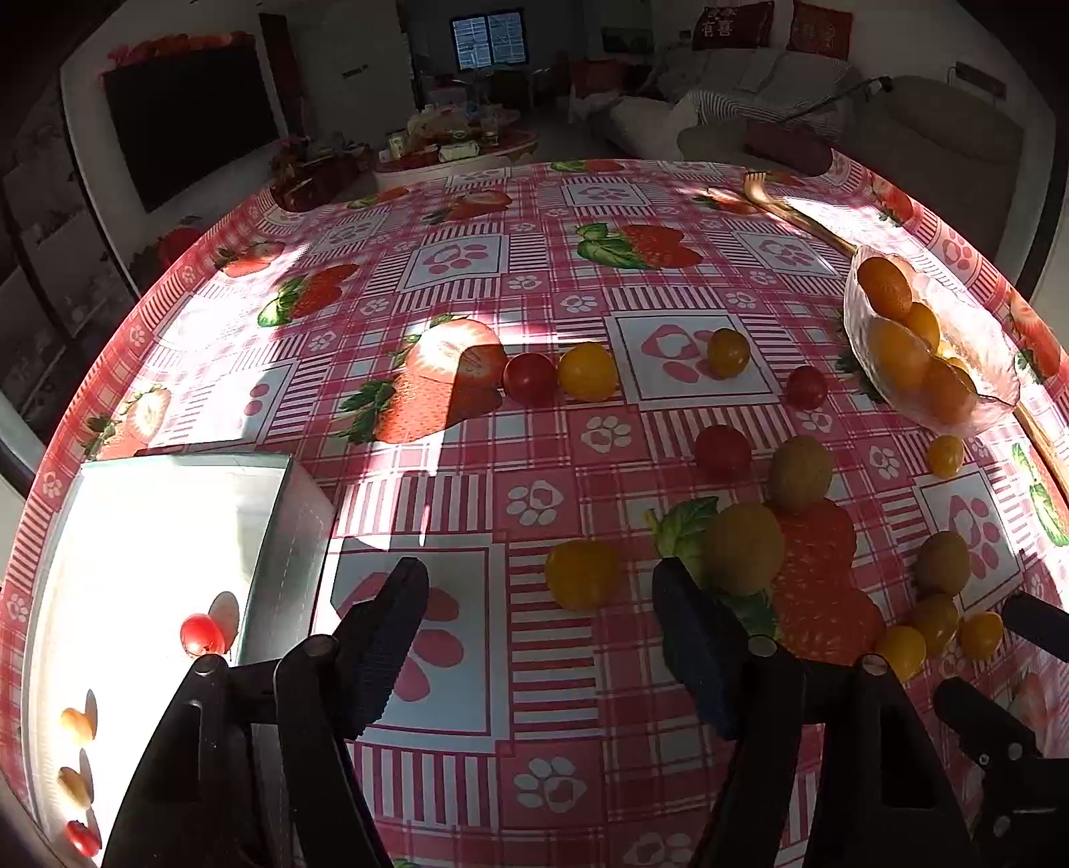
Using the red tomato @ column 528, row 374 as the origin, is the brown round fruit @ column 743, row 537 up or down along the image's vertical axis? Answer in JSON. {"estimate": "down"}
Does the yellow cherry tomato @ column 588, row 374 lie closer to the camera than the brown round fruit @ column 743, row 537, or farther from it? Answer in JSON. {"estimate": "farther"}
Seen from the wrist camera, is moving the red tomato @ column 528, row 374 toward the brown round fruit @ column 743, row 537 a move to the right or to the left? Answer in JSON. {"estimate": "right"}
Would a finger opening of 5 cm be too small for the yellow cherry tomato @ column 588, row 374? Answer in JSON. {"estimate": false}
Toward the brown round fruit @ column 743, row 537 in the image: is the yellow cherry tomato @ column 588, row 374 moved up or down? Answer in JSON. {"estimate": "down"}
